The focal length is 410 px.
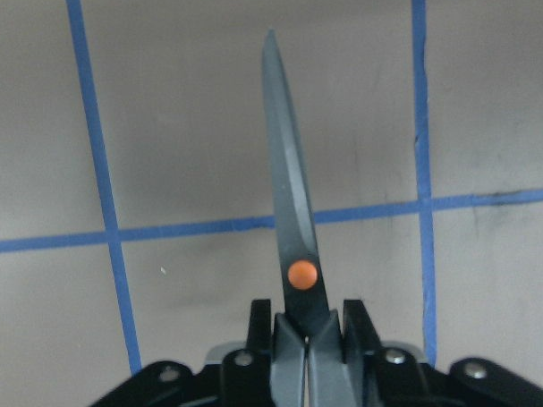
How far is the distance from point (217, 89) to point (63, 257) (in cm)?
17.6

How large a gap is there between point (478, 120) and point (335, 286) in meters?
0.16

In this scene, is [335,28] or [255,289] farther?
[255,289]

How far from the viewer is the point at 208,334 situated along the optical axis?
1.084 feet

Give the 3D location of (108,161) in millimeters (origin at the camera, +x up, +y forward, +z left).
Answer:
(31, 310, 121)

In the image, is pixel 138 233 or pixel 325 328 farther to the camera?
pixel 138 233

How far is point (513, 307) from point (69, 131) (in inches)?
14.49

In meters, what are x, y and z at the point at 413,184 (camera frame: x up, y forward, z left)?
(0.014, 0.311, -0.107)

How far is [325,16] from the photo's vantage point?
29.6 centimetres

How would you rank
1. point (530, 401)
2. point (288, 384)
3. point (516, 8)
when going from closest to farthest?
1. point (530, 401)
2. point (288, 384)
3. point (516, 8)

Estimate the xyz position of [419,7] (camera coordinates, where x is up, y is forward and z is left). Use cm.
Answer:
(14.0, 29.5, -10.5)

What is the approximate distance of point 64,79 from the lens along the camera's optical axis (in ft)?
0.99

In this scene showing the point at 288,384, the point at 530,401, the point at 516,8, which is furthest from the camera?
the point at 516,8

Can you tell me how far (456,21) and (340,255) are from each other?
0.622 ft

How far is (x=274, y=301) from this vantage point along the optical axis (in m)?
0.33

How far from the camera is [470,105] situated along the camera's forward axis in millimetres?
303

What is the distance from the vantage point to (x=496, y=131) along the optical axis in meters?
0.31

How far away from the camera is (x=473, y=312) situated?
0.33 meters

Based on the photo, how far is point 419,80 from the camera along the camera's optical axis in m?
0.30

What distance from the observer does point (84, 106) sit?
1.005 feet

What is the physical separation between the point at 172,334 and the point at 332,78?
23.3 centimetres

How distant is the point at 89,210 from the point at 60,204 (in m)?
0.02
